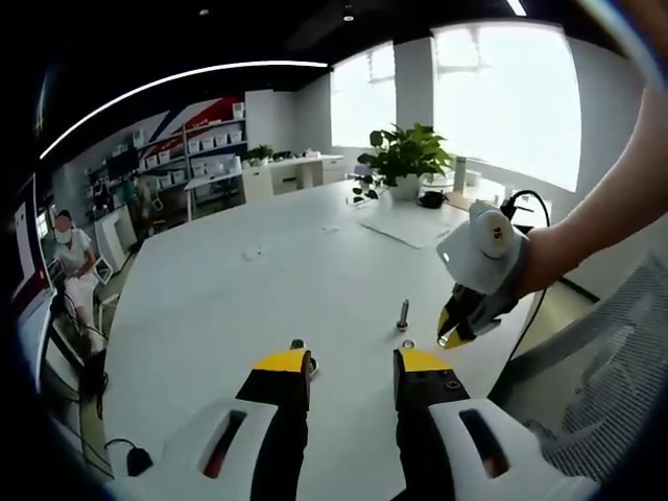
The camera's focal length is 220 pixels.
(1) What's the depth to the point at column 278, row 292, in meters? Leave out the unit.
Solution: 0.434
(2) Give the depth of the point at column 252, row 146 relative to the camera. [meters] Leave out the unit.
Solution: 4.572
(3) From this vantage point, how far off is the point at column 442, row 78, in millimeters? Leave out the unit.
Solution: 1988
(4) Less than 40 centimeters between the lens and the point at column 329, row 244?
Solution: Nope.
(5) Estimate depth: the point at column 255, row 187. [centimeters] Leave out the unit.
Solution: 274.2
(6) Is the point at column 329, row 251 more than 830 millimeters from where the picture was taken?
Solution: Nope.
